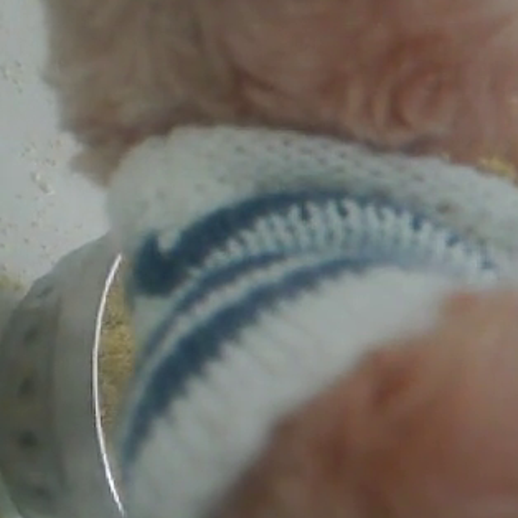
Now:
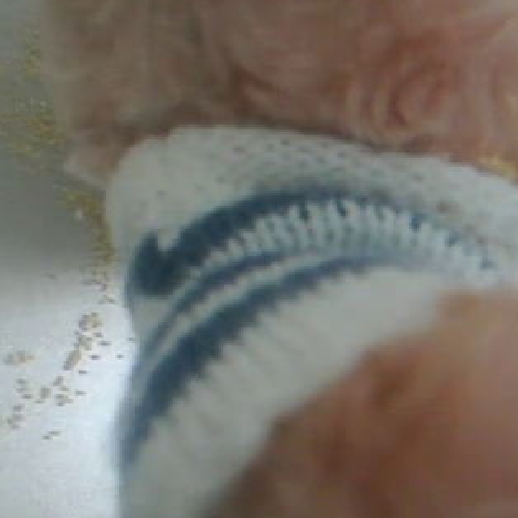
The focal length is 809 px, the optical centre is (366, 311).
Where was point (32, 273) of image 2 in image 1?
out of view
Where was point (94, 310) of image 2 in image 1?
out of view
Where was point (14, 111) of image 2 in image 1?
out of view
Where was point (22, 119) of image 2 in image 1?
out of view
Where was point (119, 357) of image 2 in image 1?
out of view
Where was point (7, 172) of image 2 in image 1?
out of view
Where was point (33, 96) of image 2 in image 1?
out of view
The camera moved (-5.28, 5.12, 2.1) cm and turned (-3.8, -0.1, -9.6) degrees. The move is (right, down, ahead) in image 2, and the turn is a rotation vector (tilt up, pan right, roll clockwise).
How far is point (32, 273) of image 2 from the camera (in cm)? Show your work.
In image 1: out of view, so can't triangulate
Depth by eye ≈ 23.9 cm
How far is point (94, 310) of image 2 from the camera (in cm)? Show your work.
In image 1: out of view, so can't triangulate
Depth by eye ≈ 26.8 cm
